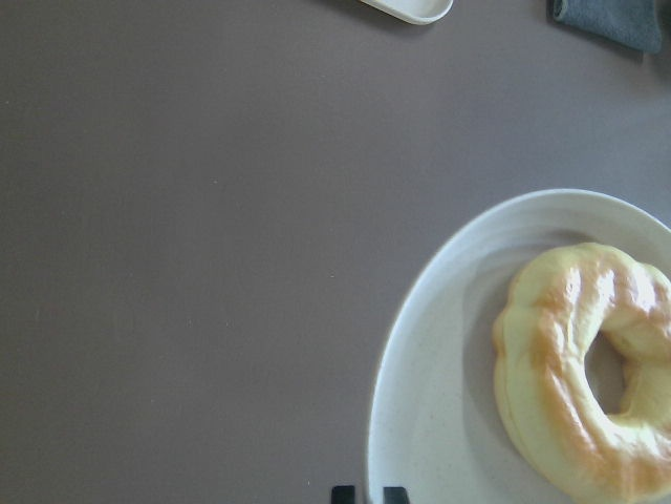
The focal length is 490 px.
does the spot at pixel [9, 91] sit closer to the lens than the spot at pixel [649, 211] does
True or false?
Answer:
true
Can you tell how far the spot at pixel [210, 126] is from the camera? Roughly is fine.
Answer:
Somewhere near 32 centimeters.
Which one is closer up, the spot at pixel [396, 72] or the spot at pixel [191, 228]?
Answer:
That would be the spot at pixel [191, 228].
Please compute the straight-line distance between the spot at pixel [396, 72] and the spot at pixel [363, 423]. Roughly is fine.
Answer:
About 26 centimeters.
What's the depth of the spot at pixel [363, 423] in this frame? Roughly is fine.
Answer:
Looks like 35 centimeters.
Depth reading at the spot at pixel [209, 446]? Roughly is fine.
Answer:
31 centimeters, roughly.
